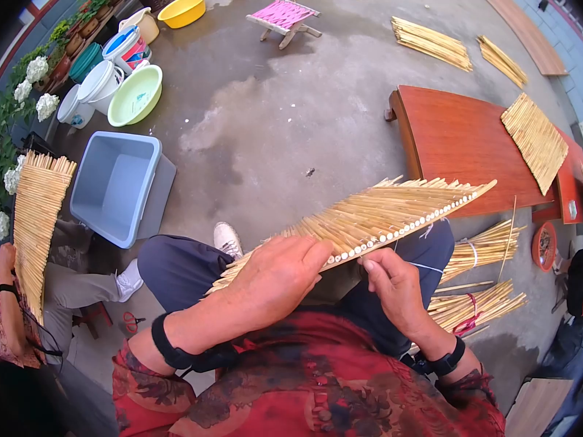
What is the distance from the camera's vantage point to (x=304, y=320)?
346 millimetres

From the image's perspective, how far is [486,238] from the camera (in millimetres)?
605

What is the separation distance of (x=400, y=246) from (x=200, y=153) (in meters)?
0.782

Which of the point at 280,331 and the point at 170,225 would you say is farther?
the point at 170,225

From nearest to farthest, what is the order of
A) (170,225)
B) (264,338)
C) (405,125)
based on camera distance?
(264,338), (405,125), (170,225)

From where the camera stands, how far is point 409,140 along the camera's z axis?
59.9cm

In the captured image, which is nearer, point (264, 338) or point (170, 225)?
point (264, 338)

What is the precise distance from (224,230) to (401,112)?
2.321 feet

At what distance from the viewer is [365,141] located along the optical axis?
77.5cm

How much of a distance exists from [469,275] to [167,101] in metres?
1.565

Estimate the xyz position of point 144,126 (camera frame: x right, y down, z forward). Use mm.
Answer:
(-720, -444, 849)

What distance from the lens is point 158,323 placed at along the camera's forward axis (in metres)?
0.210

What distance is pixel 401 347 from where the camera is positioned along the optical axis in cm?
34.7

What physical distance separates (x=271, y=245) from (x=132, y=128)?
1109 mm

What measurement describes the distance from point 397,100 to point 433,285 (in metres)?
0.591

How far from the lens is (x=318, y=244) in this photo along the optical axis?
0.235m

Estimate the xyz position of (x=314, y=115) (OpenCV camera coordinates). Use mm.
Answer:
(87, -395, 793)

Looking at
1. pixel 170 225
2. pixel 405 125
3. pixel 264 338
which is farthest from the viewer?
pixel 170 225

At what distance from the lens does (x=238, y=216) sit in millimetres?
786

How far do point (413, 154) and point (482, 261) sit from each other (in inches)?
19.60

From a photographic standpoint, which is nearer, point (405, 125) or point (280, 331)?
point (280, 331)

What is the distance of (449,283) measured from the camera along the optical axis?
69.2 centimetres

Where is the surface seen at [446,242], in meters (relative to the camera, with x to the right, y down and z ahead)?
(0.265, 0.042, 0.316)
